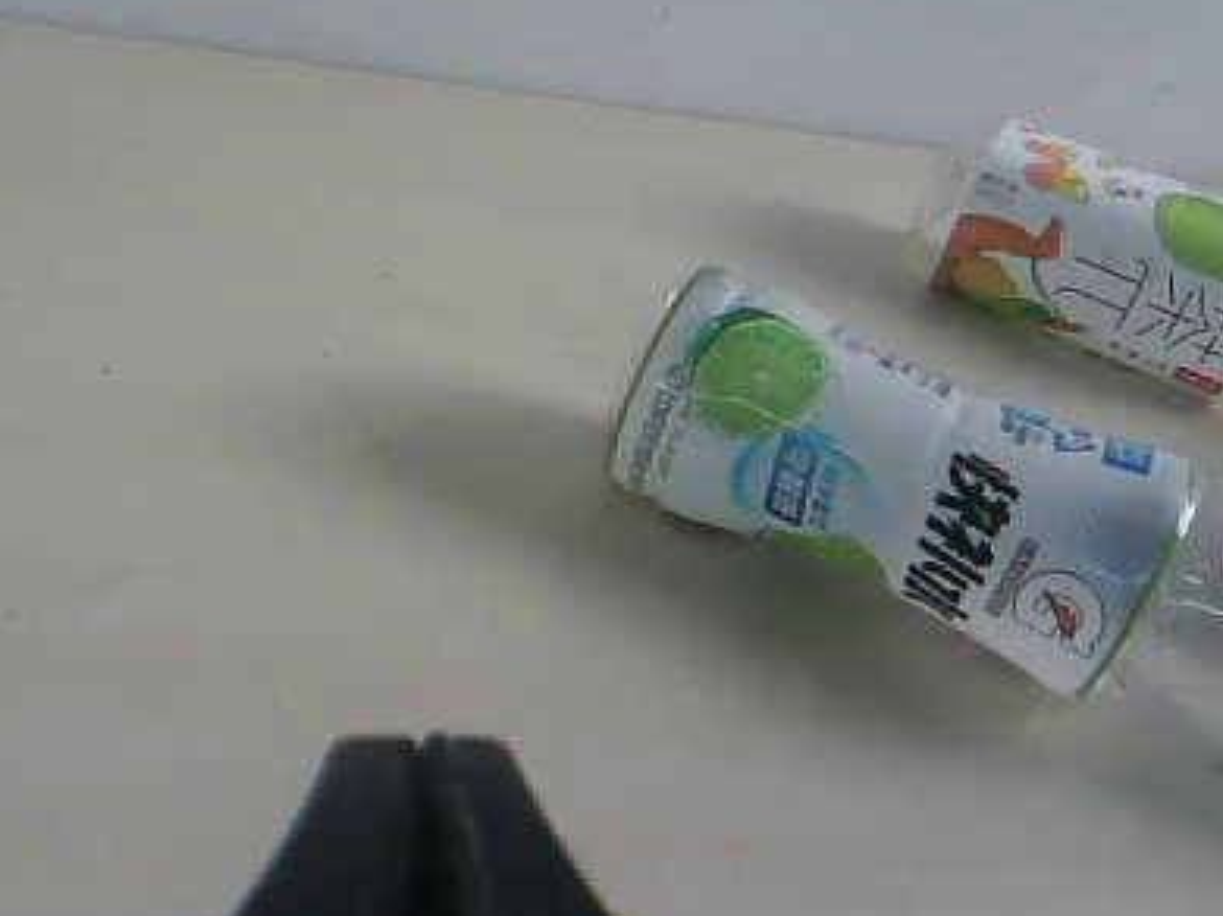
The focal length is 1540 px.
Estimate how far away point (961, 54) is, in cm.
69.9
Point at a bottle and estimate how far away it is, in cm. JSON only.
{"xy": [1074, 547], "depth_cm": 37.4}
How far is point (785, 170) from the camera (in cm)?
66.8
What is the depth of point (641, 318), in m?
0.542
